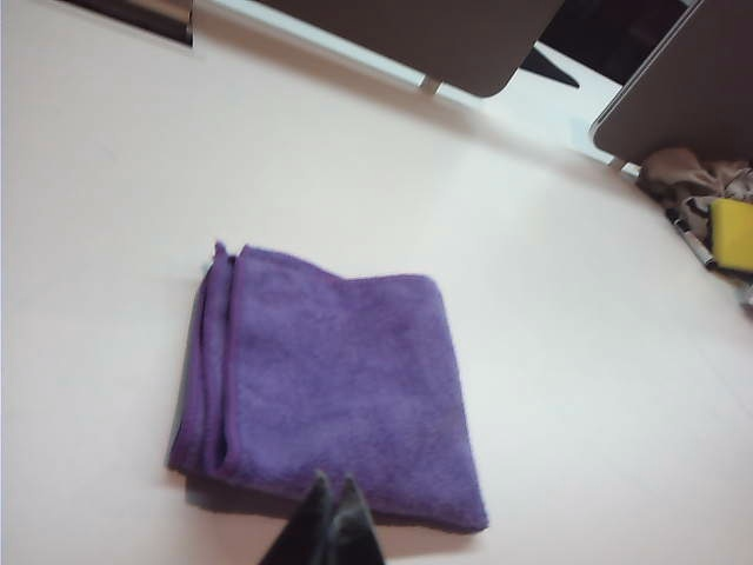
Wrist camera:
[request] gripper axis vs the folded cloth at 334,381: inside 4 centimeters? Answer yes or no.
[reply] No.
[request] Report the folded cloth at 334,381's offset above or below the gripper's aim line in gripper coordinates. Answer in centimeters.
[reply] It's 9.4 centimeters down in the gripper's frame.
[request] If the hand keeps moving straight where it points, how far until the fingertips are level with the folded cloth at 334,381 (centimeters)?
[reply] Close to 14.6 centimeters.
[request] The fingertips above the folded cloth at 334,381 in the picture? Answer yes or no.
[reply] No.
